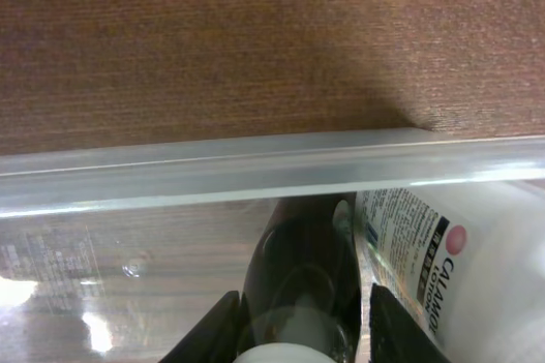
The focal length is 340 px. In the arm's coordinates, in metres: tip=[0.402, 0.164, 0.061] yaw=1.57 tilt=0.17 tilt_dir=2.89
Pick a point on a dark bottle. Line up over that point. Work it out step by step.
Dark bottle: at (301, 260)
Going straight down, the gripper lands at: (287, 220)
Gap right in the picture ≈ 0.002 m
Gap up in the picture ≈ 0.014 m (measured parallel to the ground, though from here the point appears below the landing spot)
Picture right, in the arm's axes = (cos(yaw), sin(yaw)) = (cos(1.57), sin(1.57)) = (0.001, 1.000)
Picture up, in the arm's axes = (-sin(yaw), cos(yaw)) = (-1.000, 0.001)
Move = gap right × picture right + gap up × picture up = 0.002 × (0.001, 1.000) + 0.014 × (-1.000, 0.001) = (-0.014, 0.002) m
Goal = tip + move = (0.402, 0.164) + (-0.014, 0.002) = (0.388, 0.166) m
Length of the move = √((-0.014)² + 0.002²) = 0.014 m
Lined up before the move (within 0.02 m)? 0.014 < 0.02, so yes
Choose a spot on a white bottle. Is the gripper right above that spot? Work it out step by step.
White bottle: at (492, 279)
Going straight down, the gripper lands at: (287, 220)
Gap right in the picture ≈ 0.037 m
Gap up in the picture ≈ 0.025 m (measured parallel to the ground, though from here the point appears below the landing spot)
Picture right, in the arm's axes = (cos(yaw), sin(yaw)) = (cos(1.57), sin(1.57)) = (0.001, 1.000)
Picture up, in the arm's axes = (-sin(yaw), cos(yaw)) = (-1.000, 0.001)
Move = gap right × picture right + gap up × picture up = 0.037 × (0.001, 1.000) + 0.025 × (-1.000, 0.001) = (-0.025, 0.037) m
Goal = tip + move = (0.402, 0.164) + (-0.025, 0.037) = (0.377, 0.201) m
Length of the move = √((-0.025)² + 0.037²) = 0.045 m
Lined up (within 0.02 m)? 0.045 ≥ 0.02, so no
